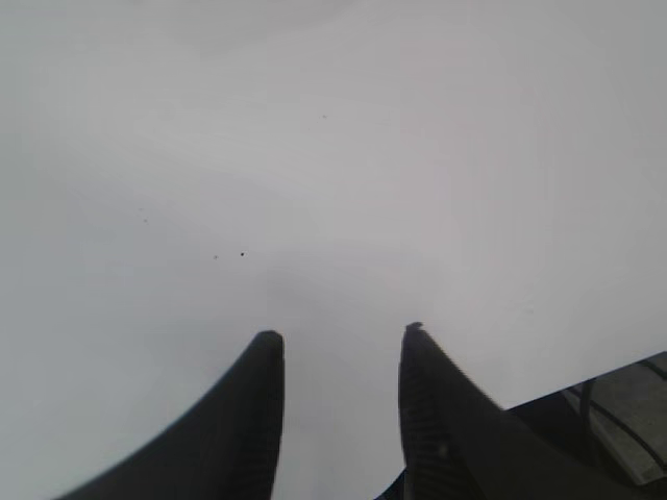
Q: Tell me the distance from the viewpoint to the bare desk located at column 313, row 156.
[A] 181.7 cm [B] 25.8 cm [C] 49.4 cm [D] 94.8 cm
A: B
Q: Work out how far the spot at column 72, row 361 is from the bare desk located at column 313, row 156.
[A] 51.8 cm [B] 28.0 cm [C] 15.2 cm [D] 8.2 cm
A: C
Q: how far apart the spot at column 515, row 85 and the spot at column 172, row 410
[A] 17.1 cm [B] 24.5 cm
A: B
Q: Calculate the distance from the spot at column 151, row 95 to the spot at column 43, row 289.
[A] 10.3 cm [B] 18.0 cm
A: A
